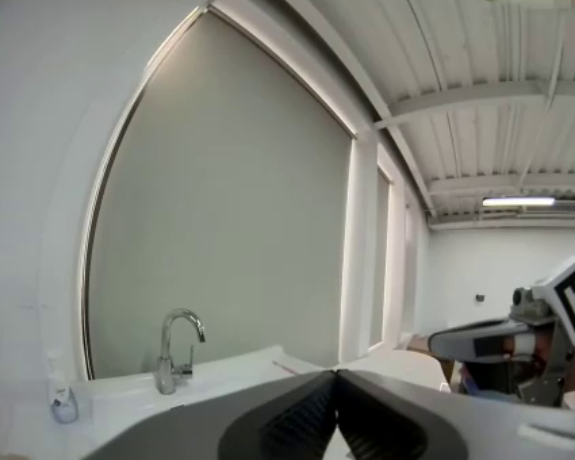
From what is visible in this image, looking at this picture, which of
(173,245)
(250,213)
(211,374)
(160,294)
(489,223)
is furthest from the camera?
(489,223)

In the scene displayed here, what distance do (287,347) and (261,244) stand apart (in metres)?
0.592

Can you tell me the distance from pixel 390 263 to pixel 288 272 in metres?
1.571

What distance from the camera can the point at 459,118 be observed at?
1.573m

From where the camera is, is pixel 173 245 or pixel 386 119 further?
pixel 386 119

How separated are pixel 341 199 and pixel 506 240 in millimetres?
3537

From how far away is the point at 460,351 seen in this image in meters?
0.127

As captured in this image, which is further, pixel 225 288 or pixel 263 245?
pixel 263 245

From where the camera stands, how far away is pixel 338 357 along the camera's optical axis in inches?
53.55

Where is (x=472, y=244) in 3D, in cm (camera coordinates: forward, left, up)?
(282.9, -336.9, -10.0)

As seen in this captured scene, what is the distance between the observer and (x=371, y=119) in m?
1.738

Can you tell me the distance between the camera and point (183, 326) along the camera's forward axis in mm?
696

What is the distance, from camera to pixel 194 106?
83.9 centimetres

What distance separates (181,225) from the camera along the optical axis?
0.768 meters

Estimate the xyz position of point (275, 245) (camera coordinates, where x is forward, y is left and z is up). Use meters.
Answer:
(1.073, 0.064, -0.079)

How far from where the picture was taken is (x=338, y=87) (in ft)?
4.539

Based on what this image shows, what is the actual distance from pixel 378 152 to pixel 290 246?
59.62 inches

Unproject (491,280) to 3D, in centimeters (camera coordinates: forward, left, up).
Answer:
(242.9, -358.1, -72.8)

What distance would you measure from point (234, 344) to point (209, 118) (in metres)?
1.000

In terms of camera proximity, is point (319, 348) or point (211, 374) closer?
point (211, 374)

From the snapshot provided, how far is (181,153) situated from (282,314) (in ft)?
2.887

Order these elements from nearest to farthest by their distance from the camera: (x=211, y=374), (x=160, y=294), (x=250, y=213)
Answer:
(x=211, y=374), (x=160, y=294), (x=250, y=213)

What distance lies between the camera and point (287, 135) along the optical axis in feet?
4.030
